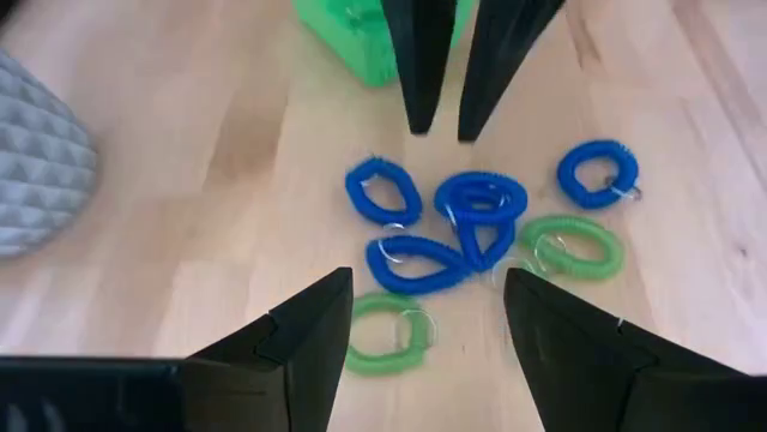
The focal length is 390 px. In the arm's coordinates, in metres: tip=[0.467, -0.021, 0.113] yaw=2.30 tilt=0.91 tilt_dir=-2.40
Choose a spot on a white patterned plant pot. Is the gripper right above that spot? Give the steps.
White patterned plant pot: pixel (46, 150)
Going straight down, the gripper lands at: (411, 369)
Gap right in the picture ~ -0.221 m
Gap up in the picture ~ 0.119 m
Picture right, in the arm's axes = (cos(yaw), sin(yaw)) = (cos(2.30), sin(2.30)) = (-0.666, 0.746)
Picture up, in the arm's axes = (-sin(yaw), cos(yaw)) = (-0.746, -0.666)
Move = gap right * picture right + gap up * picture up = -0.221 * (-0.666, 0.746) + 0.119 * (-0.746, -0.666) = (0.058, -0.244) m
Target = tip + move = (0.467, -0.021) + (0.058, -0.244) = (0.525, -0.265) m
Distance to move = sqrt(0.058**2 + (-0.244)**2) = 0.251 m
Lined up (within 0.02 m)? 0.251 >= 0.02, so no
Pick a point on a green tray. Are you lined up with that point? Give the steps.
Green tray: pixel (344, 23)
Going straight down, the gripper lands at: (411, 369)
Gap right in the picture ~ -0.039 m
Gap up in the picture ~ 0.211 m
Picture right, in the arm's axes = (cos(yaw), sin(yaw)) = (cos(2.30), sin(2.30)) = (-0.666, 0.746)
Picture up, in the arm's axes = (-sin(yaw), cos(yaw)) = (-0.746, -0.666)
Move = gap right * picture right + gap up * picture up = -0.039 * (-0.666, 0.746) + 0.211 * (-0.746, -0.666) = (-0.131, -0.170) m
Target = tip + move = (0.467, -0.021) + (-0.131, -0.170) = (0.336, -0.191) m
Distance to move = sqrt((-0.131)**2 + (-0.170)**2) = 0.215 m
Lined up (within 0.02 m)? 0.215 >= 0.02, so no
